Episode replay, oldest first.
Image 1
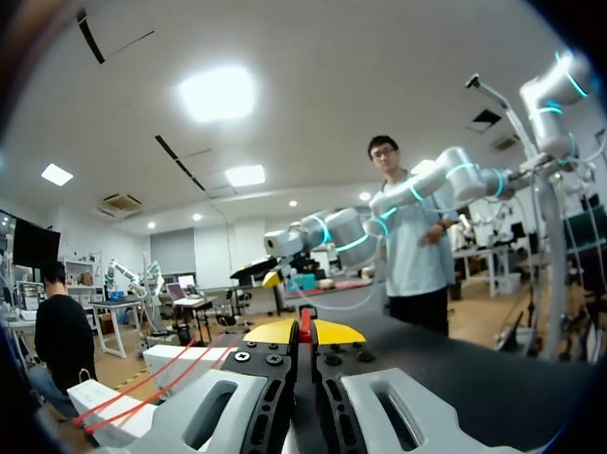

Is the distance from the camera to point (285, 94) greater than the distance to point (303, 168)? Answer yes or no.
no

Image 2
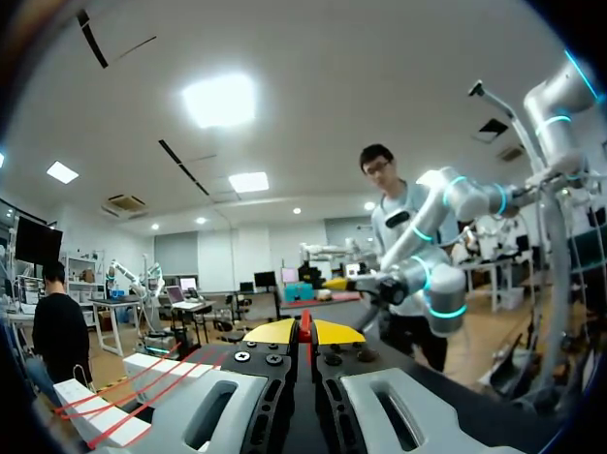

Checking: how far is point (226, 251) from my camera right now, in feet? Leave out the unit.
15.7

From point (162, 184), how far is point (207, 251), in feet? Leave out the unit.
7.9

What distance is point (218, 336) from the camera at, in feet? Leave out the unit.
10.2

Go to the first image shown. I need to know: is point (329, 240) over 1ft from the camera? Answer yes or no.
yes

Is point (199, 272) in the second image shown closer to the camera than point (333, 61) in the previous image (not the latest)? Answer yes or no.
no

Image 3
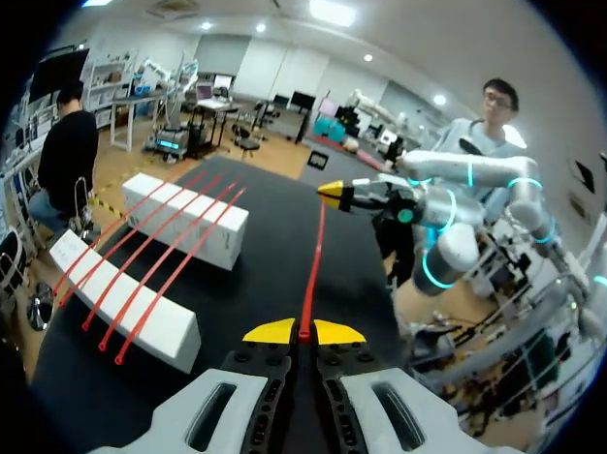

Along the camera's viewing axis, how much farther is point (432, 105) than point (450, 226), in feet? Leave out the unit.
9.9

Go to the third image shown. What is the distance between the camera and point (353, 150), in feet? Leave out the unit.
5.9

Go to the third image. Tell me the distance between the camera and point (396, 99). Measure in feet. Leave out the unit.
12.1

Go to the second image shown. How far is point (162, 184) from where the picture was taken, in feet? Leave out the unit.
9.0

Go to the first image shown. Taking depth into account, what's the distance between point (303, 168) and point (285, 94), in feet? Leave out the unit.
5.6

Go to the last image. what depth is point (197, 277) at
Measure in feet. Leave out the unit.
1.1

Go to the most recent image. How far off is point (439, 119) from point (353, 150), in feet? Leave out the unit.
12.3

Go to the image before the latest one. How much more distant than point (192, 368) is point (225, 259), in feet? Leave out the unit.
14.7

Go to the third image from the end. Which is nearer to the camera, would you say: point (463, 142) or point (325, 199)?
point (463, 142)

